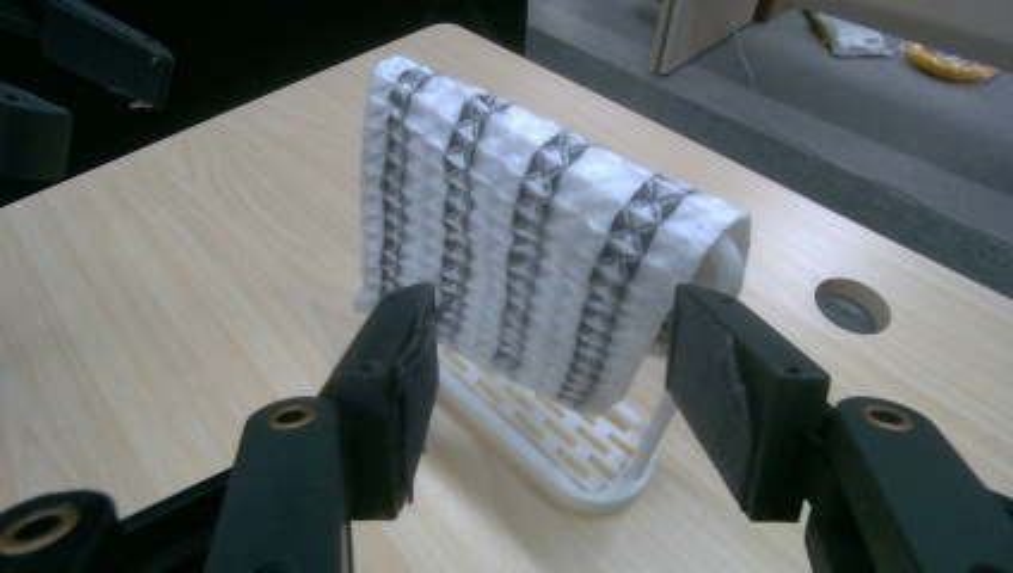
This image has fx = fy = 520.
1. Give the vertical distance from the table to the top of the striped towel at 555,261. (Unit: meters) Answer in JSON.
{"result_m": 0.197}
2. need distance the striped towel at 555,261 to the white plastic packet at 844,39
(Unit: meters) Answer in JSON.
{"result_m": 2.211}
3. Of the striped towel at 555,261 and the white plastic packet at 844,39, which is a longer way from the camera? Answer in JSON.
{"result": "white plastic packet"}
